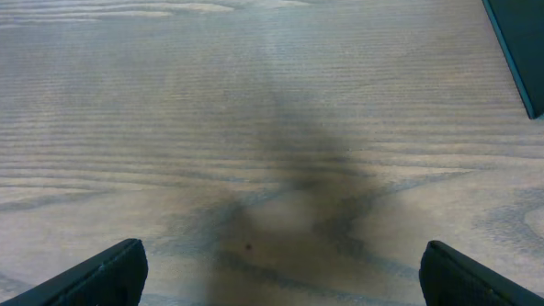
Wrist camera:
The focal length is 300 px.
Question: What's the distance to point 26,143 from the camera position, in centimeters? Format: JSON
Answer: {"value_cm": 24.0}

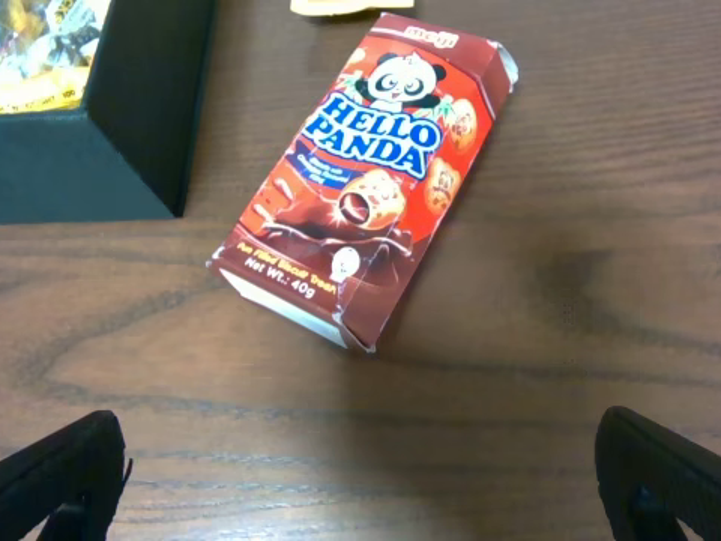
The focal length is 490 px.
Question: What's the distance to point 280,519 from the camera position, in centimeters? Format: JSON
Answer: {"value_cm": 18.4}

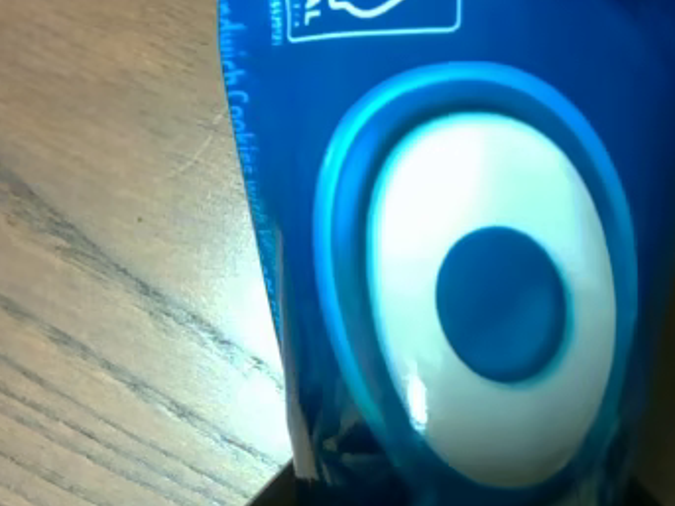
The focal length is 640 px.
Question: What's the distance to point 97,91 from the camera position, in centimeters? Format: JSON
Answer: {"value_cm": 10.1}

